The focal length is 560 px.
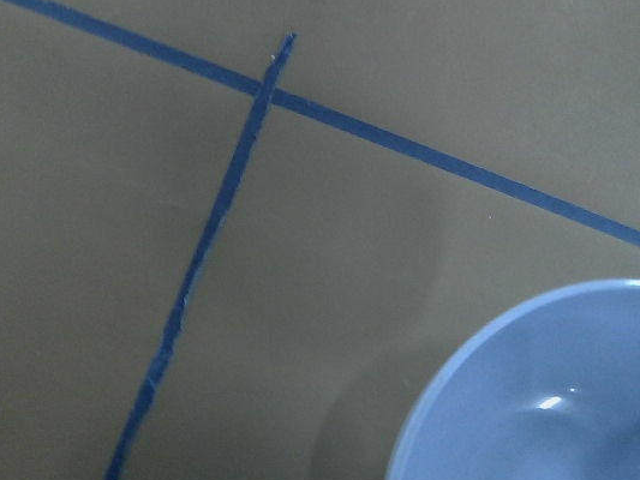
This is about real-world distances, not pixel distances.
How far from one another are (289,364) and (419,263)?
0.10 meters

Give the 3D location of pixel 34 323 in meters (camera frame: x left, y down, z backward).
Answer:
(0.155, 0.045, -0.307)

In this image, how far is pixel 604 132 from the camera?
0.35 metres

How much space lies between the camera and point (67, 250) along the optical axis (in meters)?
0.31

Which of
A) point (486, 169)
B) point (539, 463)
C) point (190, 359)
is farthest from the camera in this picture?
point (486, 169)

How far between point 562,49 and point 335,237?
0.627 ft

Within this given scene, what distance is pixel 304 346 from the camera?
1.058 ft

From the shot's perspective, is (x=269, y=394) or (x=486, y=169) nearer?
(x=269, y=394)

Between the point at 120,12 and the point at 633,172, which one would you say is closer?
the point at 120,12

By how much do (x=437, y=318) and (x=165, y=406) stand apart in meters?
0.16

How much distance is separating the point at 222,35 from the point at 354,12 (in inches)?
3.16

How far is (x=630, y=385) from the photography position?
0.701ft

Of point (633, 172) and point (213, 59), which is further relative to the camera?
point (633, 172)

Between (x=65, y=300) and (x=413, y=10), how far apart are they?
26.5 centimetres

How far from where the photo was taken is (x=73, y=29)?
0.32 m

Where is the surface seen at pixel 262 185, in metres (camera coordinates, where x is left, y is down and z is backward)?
(0.033, -0.032, -0.325)

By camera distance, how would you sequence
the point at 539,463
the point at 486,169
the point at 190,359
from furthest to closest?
the point at 486,169 > the point at 190,359 > the point at 539,463

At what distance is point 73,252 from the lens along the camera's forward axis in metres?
0.31

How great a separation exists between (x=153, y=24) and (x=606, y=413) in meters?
0.30

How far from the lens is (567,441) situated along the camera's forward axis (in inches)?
8.77

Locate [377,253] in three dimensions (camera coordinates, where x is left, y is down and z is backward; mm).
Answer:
(-34, 8, -331)

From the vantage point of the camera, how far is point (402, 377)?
1.077 ft

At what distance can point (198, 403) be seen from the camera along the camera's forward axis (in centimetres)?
31.3
